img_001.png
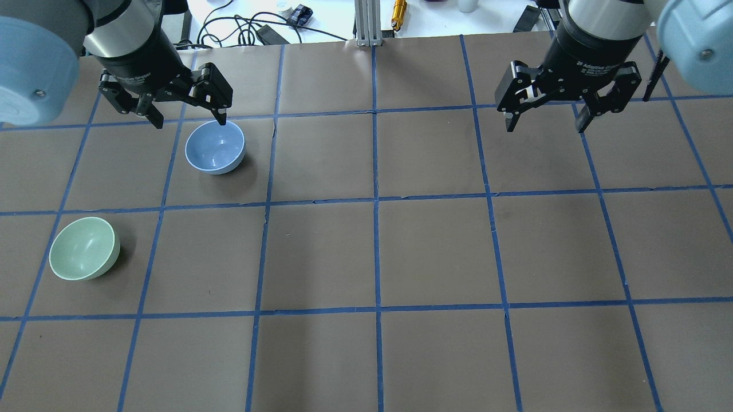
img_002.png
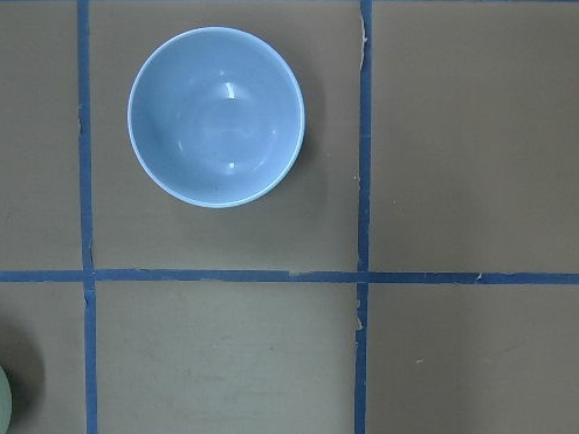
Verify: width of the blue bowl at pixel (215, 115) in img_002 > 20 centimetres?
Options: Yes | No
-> No
